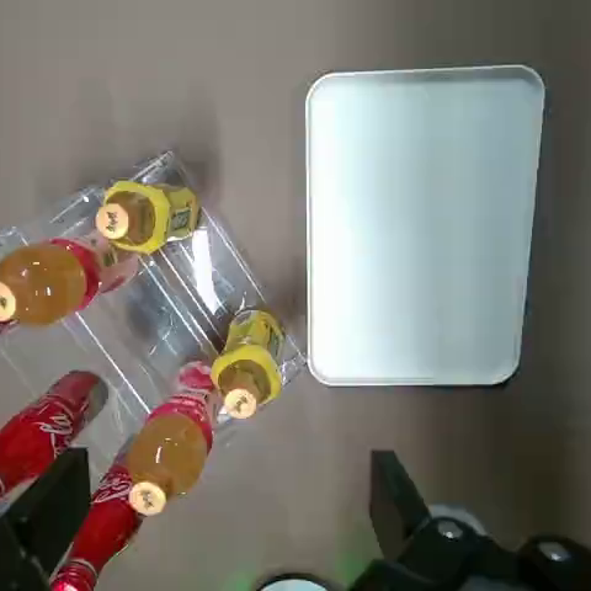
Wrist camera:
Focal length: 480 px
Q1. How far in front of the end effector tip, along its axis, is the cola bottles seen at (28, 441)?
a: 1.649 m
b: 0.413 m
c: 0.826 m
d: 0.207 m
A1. d: 0.207 m

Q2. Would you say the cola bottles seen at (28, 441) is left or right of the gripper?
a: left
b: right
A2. a: left

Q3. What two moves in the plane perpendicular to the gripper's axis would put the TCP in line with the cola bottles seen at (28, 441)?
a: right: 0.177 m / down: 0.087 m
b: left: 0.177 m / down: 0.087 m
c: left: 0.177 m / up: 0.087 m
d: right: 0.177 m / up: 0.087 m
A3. b: left: 0.177 m / down: 0.087 m

